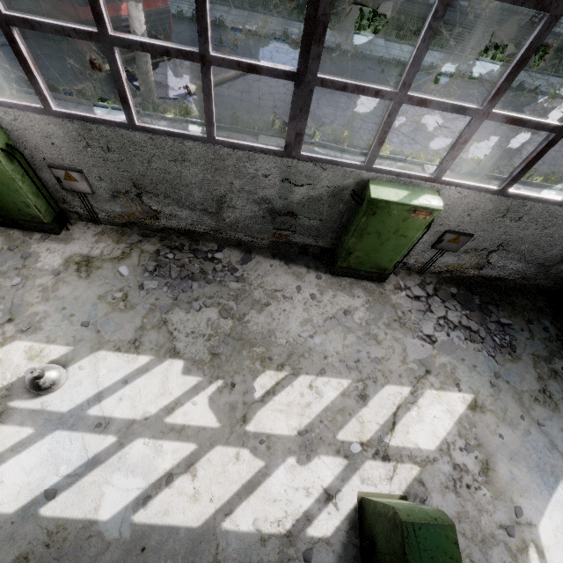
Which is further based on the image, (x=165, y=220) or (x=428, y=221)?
(x=165, y=220)

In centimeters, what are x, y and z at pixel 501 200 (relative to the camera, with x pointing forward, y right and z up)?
(533, 417, 154)

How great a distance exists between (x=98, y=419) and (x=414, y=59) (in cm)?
717

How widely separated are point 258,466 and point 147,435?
6.31ft

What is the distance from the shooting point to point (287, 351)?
19.1 feet

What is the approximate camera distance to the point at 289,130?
4.57 meters

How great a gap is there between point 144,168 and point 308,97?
3.29 meters

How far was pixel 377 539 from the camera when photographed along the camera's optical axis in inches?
156

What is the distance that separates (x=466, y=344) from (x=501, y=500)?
9.43ft

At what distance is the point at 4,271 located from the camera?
586 cm

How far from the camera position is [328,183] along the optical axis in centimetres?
532

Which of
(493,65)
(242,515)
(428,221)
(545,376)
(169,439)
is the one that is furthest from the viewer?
(493,65)

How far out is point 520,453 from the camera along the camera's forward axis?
5.39 m

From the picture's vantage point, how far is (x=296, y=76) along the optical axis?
12.9ft

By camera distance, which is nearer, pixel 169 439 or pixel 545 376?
pixel 169 439

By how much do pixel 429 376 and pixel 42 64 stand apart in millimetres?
16013

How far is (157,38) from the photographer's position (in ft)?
30.2

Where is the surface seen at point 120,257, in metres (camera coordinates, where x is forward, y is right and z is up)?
(6.42, -3.68, 0.55)

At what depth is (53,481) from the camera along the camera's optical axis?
13.9ft

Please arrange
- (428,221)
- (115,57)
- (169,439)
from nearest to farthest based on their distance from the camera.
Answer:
1. (115,57)
2. (169,439)
3. (428,221)

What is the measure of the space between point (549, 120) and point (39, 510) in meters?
9.43

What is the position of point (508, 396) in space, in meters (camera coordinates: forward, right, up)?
(5.96, 4.80, -2.43)

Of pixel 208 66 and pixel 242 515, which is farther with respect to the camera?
pixel 242 515
